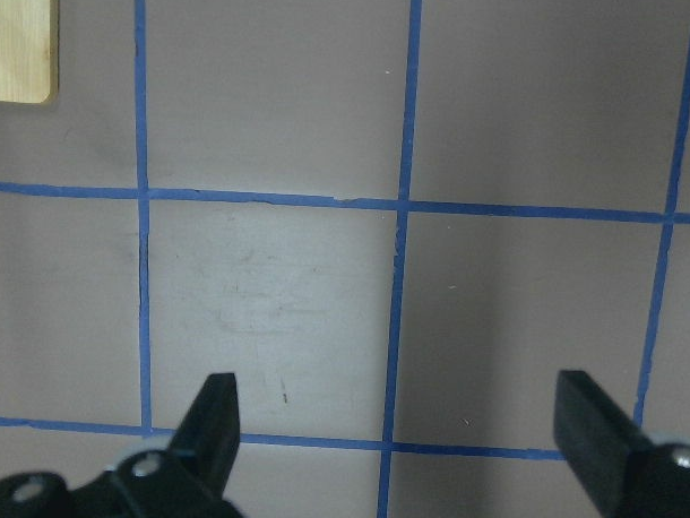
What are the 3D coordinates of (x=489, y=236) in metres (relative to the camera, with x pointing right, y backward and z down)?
(0.133, -0.482, -0.020)

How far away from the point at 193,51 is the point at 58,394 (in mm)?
351

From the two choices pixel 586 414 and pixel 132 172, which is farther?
pixel 132 172

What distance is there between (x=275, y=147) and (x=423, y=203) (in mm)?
145

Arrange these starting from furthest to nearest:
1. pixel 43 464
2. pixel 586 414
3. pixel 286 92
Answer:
pixel 43 464 > pixel 286 92 > pixel 586 414

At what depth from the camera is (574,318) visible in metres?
0.485

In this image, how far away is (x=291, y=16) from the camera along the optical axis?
467mm

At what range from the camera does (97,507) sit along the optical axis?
0.327ft

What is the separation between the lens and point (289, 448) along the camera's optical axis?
0.509m

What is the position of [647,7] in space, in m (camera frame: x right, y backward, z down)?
(0.267, -0.457, -0.222)

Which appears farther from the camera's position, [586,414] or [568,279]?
[568,279]

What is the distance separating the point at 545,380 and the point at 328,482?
0.754 ft

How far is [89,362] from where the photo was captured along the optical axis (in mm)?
509

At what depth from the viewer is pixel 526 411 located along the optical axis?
0.495 meters

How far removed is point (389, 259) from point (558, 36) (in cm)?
24.8

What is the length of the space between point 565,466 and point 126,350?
0.435m

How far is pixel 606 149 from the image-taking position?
1.543ft

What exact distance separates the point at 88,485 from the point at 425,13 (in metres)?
0.460

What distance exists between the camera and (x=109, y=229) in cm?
49.5

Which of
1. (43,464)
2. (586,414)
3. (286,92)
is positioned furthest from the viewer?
(43,464)

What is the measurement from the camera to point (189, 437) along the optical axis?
11.2 centimetres

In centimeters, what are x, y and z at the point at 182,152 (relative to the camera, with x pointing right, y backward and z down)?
(-14.9, -48.4, -9.8)

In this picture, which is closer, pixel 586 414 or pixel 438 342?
pixel 586 414
